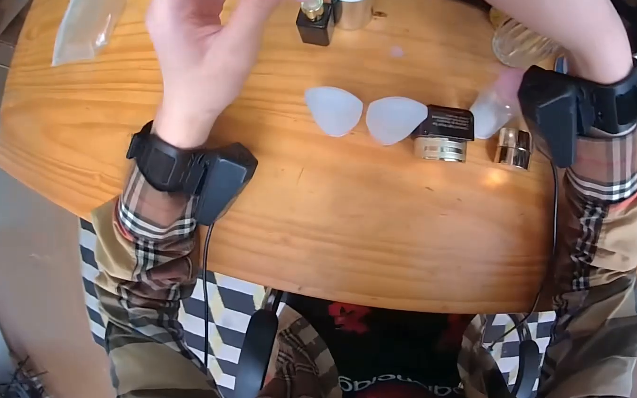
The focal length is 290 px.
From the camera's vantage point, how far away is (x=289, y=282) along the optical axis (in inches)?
10.51

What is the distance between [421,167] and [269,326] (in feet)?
1.12

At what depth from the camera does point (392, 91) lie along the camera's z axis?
237mm

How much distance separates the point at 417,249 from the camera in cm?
25.0

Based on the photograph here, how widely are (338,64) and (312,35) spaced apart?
0.04m

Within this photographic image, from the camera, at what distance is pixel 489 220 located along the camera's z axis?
23.8 centimetres

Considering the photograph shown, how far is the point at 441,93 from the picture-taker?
0.765 ft

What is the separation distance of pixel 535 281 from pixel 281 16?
14.92 inches

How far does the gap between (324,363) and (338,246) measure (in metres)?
0.18

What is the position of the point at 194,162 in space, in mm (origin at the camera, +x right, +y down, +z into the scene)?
(-93, -26, 201)

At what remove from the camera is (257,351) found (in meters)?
0.40

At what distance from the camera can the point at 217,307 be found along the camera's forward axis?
3.632 ft

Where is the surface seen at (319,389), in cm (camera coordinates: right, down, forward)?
(-0.3, 22.9, 29.2)

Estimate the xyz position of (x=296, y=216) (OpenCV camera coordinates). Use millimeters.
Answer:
(-20, 16, 259)

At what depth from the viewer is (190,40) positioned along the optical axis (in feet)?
0.40

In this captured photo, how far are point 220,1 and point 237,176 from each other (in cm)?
11.8

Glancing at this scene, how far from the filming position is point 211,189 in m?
0.21

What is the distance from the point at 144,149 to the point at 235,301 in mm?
1038
